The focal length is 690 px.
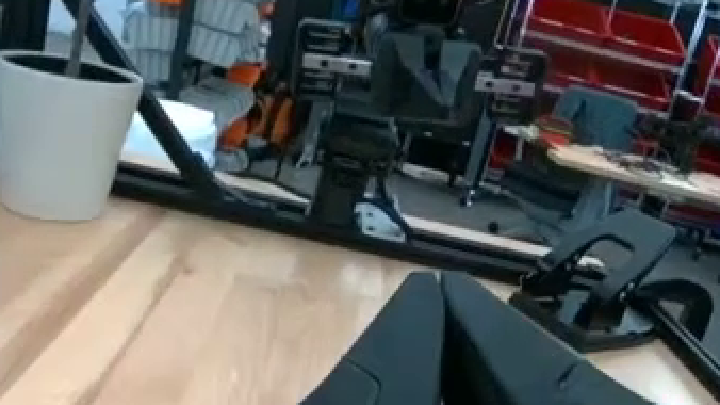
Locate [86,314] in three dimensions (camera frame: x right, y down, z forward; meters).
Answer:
(-0.197, 0.080, 0.499)

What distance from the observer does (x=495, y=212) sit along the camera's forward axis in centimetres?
411.8

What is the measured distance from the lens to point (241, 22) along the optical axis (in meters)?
2.839

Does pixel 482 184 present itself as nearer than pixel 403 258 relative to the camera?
No

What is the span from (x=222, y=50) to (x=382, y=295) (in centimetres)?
237.6

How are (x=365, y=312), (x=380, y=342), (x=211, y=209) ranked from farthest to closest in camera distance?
(x=211, y=209)
(x=365, y=312)
(x=380, y=342)

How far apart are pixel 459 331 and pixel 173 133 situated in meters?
0.683

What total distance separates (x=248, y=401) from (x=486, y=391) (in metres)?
0.395

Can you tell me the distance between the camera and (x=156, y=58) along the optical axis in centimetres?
278.9

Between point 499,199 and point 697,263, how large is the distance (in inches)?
52.29

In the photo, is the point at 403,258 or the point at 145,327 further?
the point at 403,258

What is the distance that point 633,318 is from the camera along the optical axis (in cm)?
71.6

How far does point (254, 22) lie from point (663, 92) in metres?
3.033

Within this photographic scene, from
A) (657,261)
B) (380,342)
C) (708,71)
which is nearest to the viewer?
(380,342)

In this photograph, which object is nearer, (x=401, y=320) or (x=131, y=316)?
(x=401, y=320)

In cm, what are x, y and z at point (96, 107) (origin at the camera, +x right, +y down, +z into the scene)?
(-23.4, -8.4, 61.2)

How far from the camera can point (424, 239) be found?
812 mm

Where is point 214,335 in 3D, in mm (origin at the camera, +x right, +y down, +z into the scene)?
(-108, 99, 516)

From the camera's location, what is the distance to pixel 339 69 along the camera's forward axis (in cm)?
48.4

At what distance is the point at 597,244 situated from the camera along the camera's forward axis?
0.735 metres

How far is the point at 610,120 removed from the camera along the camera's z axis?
3.476m

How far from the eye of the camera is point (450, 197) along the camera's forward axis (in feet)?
13.904

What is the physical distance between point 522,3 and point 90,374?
456.6 centimetres
